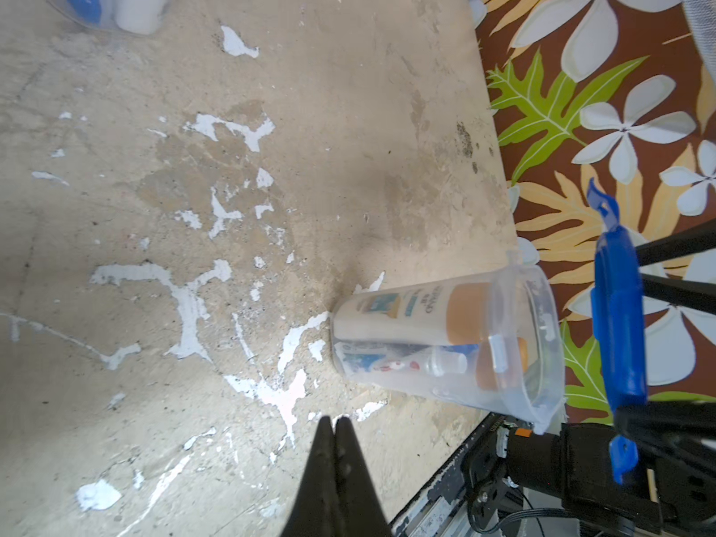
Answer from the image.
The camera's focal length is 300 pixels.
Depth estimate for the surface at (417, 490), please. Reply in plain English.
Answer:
Its depth is about 29.7cm.
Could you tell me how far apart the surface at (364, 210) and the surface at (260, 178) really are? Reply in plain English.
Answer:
~11.2cm
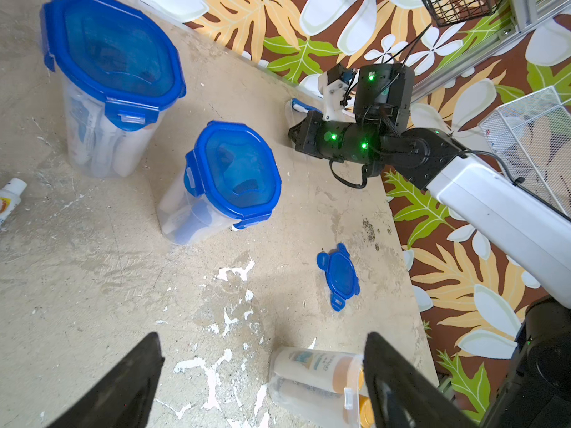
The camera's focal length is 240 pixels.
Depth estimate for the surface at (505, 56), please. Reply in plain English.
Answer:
Its depth is about 63.0cm.
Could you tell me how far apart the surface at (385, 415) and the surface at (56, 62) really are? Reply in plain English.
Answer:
~23.3cm
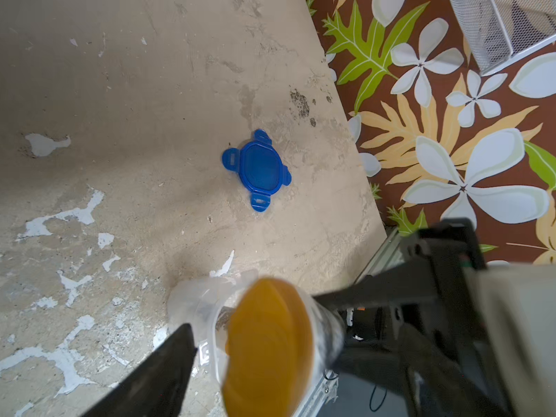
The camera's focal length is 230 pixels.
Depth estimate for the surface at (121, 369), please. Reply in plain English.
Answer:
Its depth is about 24.7cm.
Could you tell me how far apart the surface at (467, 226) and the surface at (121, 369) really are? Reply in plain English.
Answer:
~32.0cm
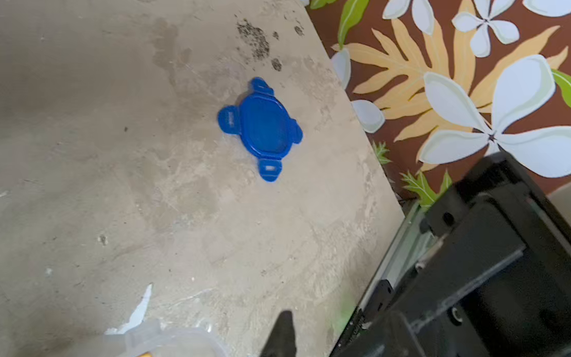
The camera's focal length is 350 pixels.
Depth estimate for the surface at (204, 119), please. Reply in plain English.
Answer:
Its depth is about 39.9cm.
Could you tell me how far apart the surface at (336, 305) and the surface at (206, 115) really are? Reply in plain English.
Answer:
~27.9cm
